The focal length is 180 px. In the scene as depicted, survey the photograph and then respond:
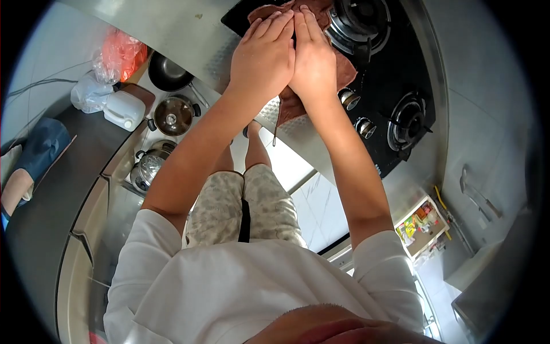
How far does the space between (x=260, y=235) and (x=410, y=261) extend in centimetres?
42.2

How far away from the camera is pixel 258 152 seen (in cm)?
97.5

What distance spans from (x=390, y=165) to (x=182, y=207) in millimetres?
662

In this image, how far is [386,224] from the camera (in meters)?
0.276

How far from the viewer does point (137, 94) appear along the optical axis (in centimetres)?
80.6

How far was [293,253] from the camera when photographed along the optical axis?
252mm

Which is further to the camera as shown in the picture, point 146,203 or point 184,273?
point 146,203

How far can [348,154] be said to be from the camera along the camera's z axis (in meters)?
0.269

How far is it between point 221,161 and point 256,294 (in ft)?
2.798

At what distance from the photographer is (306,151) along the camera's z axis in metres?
0.445

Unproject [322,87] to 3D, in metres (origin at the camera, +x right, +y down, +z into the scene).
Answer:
(0.084, -0.127, 0.246)

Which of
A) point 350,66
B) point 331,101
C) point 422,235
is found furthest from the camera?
point 422,235

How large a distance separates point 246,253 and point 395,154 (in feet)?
1.940

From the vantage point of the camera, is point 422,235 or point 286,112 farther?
point 422,235

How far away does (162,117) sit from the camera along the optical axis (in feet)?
2.986

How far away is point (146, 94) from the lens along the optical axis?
2.775 feet

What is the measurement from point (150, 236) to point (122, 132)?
781mm

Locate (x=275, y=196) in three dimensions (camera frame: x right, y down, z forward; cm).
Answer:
(2.4, 10.4, 65.7)

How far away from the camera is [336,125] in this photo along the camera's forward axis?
0.263 m

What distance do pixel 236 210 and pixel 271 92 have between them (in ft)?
1.595

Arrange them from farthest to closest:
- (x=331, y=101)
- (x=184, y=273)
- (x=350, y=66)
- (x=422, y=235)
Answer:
(x=422, y=235) → (x=350, y=66) → (x=331, y=101) → (x=184, y=273)

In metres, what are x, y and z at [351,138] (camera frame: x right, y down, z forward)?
(0.138, -0.050, 0.267)
